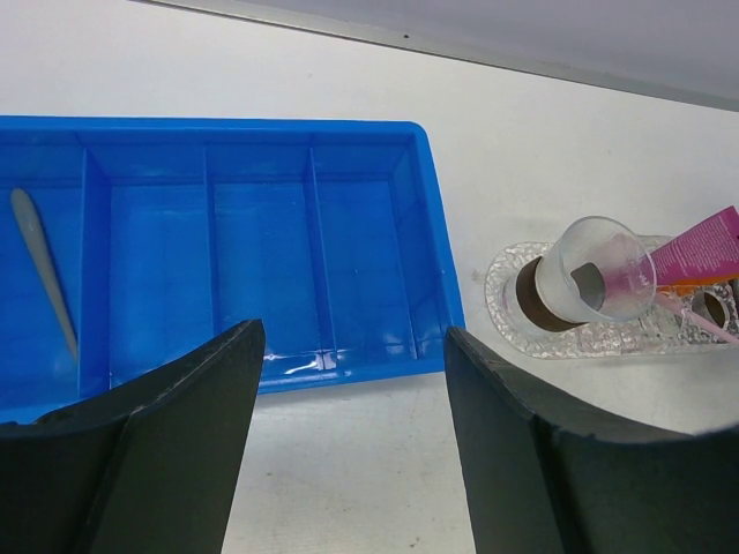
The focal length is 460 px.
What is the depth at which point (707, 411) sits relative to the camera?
449mm

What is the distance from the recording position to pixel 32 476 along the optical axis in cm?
5.1

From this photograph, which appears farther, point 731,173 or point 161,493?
point 731,173

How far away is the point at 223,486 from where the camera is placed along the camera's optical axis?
112 millimetres

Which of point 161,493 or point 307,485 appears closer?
point 161,493

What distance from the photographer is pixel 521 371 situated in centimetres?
10.3

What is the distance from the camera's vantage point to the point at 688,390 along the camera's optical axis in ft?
1.480

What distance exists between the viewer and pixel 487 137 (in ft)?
1.598

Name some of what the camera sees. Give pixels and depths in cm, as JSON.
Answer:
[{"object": "blue bin", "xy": [346, 231], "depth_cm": 41.3}, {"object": "toothbrush", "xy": [40, 271], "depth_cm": 33.8}, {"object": "tray", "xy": [601, 343], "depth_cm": 44.1}]

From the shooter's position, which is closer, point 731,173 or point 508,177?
point 508,177

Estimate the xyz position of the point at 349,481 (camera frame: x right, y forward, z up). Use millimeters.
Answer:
(-14, 357, -157)

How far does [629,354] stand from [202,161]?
43.3cm

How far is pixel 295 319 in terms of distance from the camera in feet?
1.244

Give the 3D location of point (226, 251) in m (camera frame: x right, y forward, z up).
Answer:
(-0.118, 0.382, 0.026)

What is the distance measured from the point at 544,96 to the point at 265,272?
0.386m

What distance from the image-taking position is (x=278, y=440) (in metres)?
0.354

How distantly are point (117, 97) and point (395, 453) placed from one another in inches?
15.61

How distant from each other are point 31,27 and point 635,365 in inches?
25.64
